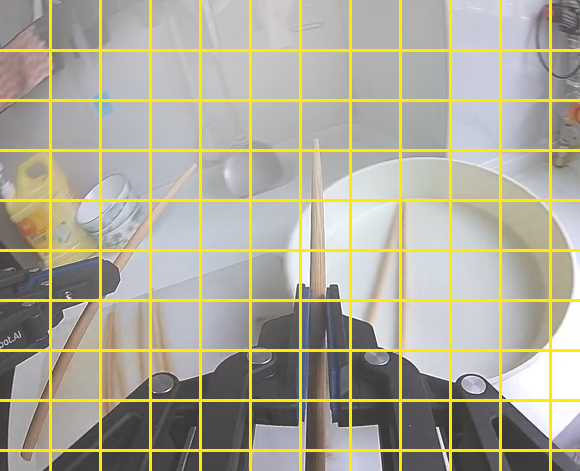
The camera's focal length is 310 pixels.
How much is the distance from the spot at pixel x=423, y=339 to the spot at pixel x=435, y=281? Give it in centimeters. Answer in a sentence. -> The distance separating the spot at pixel x=423, y=339 and the spot at pixel x=435, y=281 is roughly 7 cm.
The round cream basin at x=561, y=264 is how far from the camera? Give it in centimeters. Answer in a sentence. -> From the viewpoint of this photo, the round cream basin at x=561, y=264 is 22 cm away.
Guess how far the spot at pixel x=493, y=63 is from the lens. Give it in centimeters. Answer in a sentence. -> From where the picture was taken, the spot at pixel x=493, y=63 is about 28 cm away.
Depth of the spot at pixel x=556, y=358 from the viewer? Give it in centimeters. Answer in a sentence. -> In camera coordinates, the spot at pixel x=556, y=358 has a depth of 20 cm.
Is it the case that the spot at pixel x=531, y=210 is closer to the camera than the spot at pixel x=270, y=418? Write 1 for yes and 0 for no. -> 0
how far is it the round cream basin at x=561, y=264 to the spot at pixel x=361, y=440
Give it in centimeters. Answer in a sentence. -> The distance of the round cream basin at x=561, y=264 from the spot at pixel x=361, y=440 is about 25 cm.
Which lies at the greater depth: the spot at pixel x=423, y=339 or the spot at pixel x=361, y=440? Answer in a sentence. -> Comparing the spot at pixel x=423, y=339 with the spot at pixel x=361, y=440, the object at greater depth is the spot at pixel x=423, y=339.
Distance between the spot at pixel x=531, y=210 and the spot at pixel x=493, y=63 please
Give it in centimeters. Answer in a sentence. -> The direct distance between the spot at pixel x=531, y=210 and the spot at pixel x=493, y=63 works out to 19 cm.
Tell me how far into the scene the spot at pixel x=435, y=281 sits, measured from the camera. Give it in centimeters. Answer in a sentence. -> Looking through the camera, the spot at pixel x=435, y=281 is about 29 cm away.
